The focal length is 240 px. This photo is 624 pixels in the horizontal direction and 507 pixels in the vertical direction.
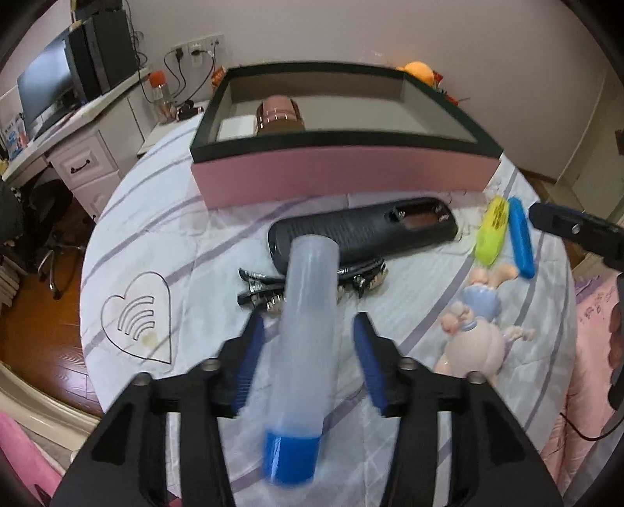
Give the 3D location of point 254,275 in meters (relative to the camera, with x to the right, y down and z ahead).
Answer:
(-0.032, 0.011, 0.143)

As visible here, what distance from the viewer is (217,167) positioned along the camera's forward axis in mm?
150

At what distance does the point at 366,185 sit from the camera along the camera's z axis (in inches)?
7.30

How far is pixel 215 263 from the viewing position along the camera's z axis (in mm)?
152

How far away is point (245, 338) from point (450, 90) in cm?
155.5

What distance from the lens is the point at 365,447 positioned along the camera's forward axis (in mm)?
94

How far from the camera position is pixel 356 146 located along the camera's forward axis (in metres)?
0.154

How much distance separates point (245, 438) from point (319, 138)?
18.5 centimetres

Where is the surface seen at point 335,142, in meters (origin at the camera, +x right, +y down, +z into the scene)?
(0.020, -0.078, 0.151)

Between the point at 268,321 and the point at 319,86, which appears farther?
the point at 319,86

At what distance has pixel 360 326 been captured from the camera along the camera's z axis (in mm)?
104

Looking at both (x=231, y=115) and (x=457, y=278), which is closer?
(x=457, y=278)

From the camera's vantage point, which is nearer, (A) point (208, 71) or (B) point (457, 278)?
(B) point (457, 278)

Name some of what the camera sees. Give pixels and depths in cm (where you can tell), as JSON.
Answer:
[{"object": "blue cap", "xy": [291, 454], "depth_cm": 7.1}, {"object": "quilted white bedspread", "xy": [156, 234], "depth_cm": 16.2}, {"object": "translucent plastic tube", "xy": [308, 312]}, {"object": "monitor", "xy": [43, 94]}, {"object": "small doll", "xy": [476, 332], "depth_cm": 10.3}, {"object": "black remote", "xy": [363, 232], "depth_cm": 15.7}]

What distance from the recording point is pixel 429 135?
0.150m

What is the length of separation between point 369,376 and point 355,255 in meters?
0.087

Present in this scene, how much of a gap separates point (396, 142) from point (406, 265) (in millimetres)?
90

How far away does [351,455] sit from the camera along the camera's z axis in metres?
0.092
